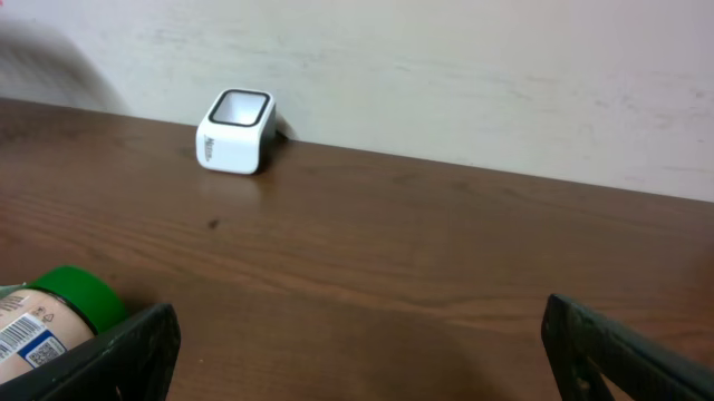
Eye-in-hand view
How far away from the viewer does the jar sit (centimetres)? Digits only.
21.3
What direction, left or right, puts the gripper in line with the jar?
left
